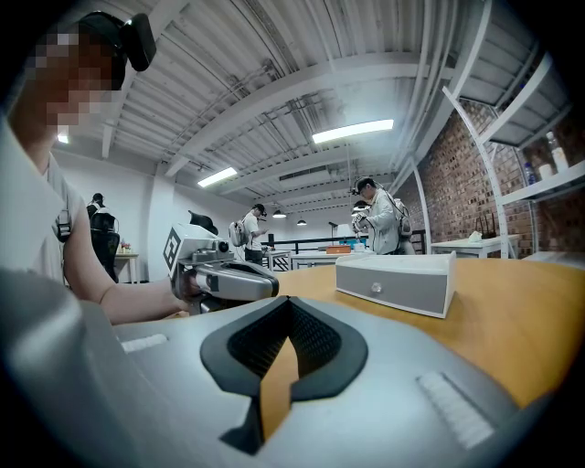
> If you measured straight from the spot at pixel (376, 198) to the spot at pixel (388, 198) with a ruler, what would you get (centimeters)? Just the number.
12.7
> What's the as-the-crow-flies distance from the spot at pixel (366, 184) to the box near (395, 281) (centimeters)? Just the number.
139.9
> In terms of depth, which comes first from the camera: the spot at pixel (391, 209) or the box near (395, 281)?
box near (395, 281)
